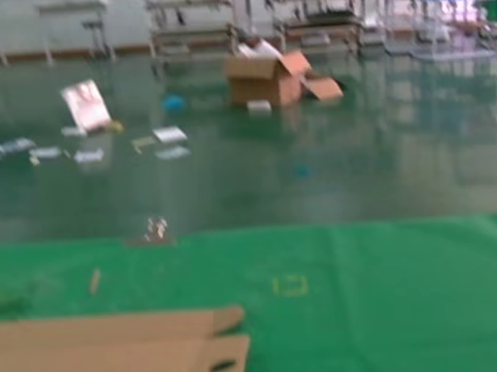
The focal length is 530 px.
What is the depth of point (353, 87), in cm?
529.0
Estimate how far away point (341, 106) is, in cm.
466.5
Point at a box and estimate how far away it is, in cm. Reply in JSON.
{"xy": [255, 79], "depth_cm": 425.8}
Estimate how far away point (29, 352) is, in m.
0.512
